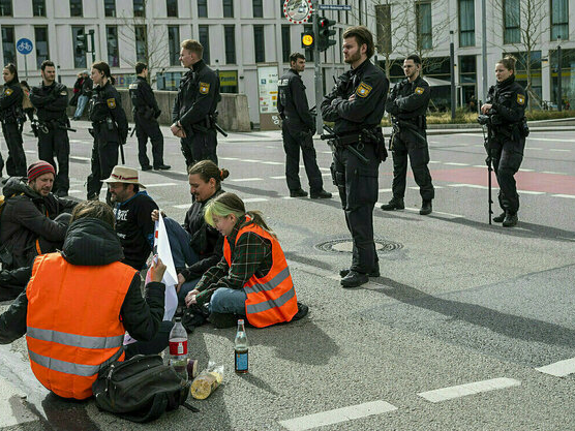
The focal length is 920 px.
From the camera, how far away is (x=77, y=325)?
4.73 metres

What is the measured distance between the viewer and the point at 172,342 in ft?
17.7

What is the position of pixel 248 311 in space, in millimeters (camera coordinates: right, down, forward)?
(-265, 658, 6309)

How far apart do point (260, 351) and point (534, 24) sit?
46.5m

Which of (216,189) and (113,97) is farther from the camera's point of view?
(113,97)

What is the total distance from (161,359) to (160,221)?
4.72 ft

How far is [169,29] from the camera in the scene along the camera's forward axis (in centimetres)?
7336

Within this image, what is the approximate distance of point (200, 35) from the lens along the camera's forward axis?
245ft

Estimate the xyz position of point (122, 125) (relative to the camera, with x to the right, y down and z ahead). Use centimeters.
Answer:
(-243, -133, 1365)

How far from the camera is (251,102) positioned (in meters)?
71.3

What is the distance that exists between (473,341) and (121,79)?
2635 inches

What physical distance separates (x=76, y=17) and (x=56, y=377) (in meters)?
68.9

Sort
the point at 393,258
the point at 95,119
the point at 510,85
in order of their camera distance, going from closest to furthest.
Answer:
the point at 393,258
the point at 510,85
the point at 95,119

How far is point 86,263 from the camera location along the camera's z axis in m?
4.68

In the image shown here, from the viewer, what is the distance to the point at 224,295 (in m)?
6.36

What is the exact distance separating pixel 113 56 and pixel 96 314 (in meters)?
69.5

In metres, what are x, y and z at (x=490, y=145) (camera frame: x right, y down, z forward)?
(2.44, -0.84, 11.01)

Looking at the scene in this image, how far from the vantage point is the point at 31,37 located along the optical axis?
225 feet

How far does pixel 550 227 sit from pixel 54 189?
7.54m

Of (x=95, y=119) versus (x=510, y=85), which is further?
(x=95, y=119)

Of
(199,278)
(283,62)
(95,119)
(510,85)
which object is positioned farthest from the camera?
(283,62)

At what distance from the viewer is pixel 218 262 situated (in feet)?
23.4
